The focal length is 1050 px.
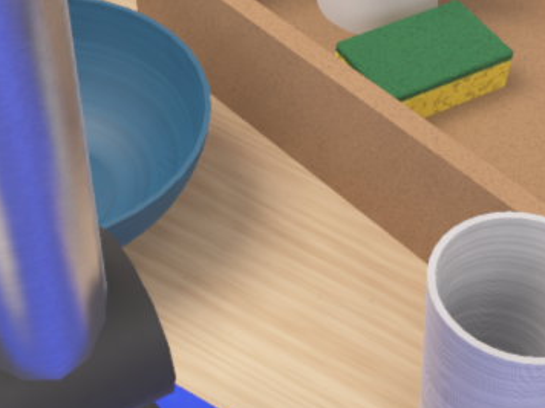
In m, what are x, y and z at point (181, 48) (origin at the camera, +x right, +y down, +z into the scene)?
(-0.048, -0.082, 0.561)

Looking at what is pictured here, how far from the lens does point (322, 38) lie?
0.668m

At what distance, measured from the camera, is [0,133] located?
25.3 centimetres

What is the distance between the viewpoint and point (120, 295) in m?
0.353

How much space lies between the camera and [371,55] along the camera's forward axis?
2.018 ft

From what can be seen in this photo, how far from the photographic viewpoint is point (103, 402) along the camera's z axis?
0.355m

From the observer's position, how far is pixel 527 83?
25.33 inches

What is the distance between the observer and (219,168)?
1.946 ft

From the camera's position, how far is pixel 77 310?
324 mm

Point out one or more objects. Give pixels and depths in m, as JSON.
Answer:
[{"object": "sponge", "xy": [430, 58], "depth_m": 0.614}]
